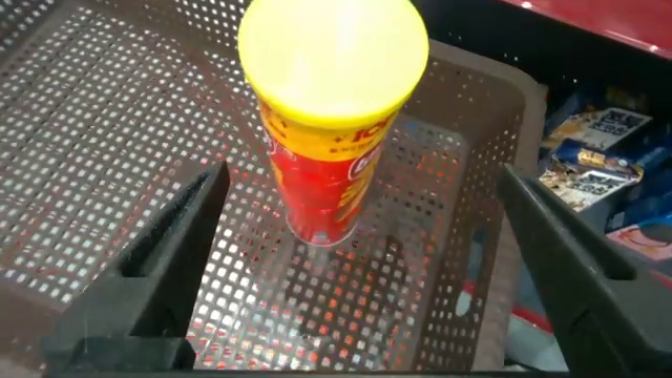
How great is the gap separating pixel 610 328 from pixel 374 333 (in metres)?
0.241

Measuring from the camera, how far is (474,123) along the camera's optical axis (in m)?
0.346

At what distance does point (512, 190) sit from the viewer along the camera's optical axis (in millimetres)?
115

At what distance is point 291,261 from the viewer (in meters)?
0.320

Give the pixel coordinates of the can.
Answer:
(327, 137)

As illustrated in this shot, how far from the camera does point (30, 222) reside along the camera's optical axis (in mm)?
323

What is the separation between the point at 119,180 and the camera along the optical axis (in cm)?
34.1

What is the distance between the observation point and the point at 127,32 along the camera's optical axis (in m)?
0.388

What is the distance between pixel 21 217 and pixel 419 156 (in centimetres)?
38.9

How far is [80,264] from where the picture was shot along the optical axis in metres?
0.307

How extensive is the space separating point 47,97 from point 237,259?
27.3 cm

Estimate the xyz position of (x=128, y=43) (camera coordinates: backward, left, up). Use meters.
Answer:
(-0.386, 0.234, 0.167)

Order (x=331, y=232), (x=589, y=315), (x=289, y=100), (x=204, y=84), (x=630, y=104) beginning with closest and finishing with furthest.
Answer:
(x=589, y=315) < (x=289, y=100) < (x=331, y=232) < (x=204, y=84) < (x=630, y=104)

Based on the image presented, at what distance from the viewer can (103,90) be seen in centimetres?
36.9

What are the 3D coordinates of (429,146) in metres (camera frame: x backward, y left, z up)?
(-0.361, -0.097, 0.048)

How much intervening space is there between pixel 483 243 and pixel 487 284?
37mm

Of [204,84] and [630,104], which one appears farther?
[630,104]

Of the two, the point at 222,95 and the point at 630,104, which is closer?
the point at 222,95
